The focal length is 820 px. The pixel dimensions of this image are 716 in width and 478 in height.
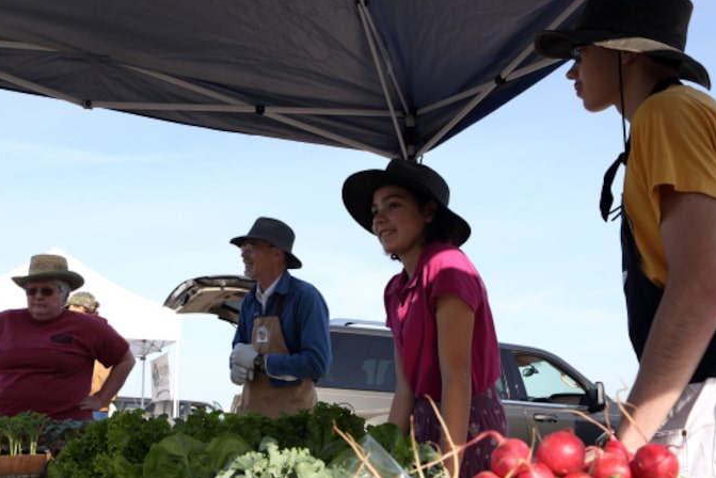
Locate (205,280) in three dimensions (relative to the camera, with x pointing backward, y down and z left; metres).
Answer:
(-9.05, 0.45, 1.68)

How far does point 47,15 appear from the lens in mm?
4479

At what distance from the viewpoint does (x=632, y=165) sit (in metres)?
1.80

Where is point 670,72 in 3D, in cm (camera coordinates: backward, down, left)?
(-194, -39, -74)

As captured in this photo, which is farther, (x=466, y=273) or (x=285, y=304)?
(x=285, y=304)

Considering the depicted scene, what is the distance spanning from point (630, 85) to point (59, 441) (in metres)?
3.17

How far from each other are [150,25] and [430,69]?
5.36 ft

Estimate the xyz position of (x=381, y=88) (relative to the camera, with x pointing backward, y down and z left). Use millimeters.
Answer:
(-5224, -954, -149)

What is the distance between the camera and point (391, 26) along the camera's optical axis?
15.5 feet

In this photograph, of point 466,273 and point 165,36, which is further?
point 165,36

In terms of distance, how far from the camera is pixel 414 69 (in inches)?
198

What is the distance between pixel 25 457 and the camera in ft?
12.2

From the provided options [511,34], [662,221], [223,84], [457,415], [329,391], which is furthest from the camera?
[329,391]

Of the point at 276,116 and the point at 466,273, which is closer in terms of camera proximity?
the point at 466,273

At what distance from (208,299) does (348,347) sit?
88.9 inches

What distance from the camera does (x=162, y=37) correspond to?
4744mm

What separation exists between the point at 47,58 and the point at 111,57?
369mm

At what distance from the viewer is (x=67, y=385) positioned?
15.7ft

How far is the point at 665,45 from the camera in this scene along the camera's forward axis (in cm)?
188

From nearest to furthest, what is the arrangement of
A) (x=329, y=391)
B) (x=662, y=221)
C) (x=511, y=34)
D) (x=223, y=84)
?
1. (x=662, y=221)
2. (x=511, y=34)
3. (x=223, y=84)
4. (x=329, y=391)

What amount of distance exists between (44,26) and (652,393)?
404 cm

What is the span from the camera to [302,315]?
4.56m

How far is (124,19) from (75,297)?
3294 millimetres
